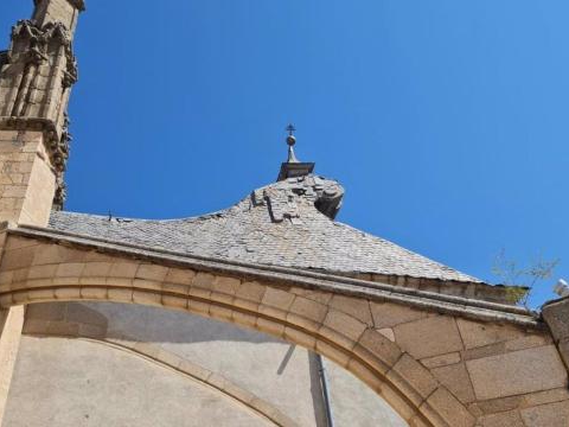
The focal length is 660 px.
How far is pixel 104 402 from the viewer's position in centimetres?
626

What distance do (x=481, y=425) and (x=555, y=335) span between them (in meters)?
0.66

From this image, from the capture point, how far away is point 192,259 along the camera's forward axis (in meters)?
4.41

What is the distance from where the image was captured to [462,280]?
9693 millimetres

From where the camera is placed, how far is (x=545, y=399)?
331 centimetres

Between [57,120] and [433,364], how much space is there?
4.77m

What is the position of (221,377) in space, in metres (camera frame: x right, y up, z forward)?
(-0.68, -1.76, 7.01)

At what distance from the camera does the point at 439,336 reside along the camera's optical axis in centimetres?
362

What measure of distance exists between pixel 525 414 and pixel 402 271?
6.75m

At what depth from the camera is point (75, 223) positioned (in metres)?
10.2

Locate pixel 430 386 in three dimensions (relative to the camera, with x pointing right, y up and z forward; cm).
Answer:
(76, -90, 343)

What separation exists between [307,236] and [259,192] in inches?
93.4

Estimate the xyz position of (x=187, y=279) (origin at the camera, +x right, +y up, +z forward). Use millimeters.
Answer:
(-631, -430, 4279)

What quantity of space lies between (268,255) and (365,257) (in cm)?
160

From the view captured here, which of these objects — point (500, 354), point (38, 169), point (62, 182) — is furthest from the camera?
point (62, 182)

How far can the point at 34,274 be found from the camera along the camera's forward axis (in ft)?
15.4

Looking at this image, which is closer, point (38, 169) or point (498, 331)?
point (498, 331)

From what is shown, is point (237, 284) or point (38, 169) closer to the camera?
point (237, 284)

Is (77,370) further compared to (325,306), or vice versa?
(77,370)

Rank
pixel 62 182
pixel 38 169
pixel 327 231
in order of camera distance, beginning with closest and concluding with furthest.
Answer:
pixel 38 169 < pixel 62 182 < pixel 327 231

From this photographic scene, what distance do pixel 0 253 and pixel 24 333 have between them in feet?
6.21

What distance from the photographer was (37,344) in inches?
254

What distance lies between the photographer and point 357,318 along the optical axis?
12.4 ft
